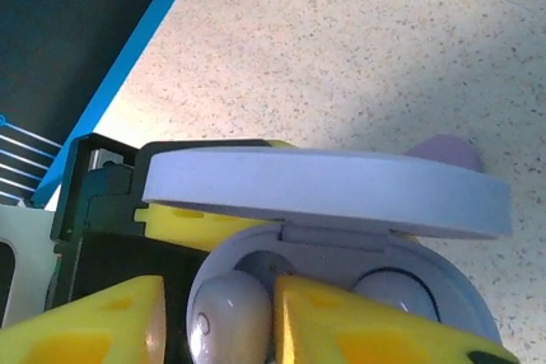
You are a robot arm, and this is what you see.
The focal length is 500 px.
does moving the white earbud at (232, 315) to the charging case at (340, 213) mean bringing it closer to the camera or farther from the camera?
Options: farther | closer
closer
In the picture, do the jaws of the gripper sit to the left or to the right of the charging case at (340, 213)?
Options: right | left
left
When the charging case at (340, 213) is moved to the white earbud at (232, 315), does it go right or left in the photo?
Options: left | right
left
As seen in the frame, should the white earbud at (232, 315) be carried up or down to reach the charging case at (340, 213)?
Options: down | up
up
